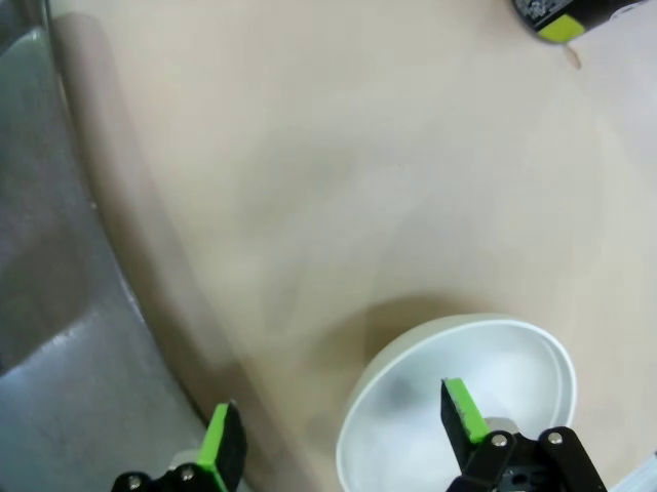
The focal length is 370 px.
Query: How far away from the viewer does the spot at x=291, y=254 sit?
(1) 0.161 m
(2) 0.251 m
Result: 1
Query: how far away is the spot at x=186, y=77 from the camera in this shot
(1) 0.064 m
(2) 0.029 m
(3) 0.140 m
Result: 3
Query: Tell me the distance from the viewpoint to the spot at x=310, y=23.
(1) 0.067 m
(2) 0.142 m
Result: 2
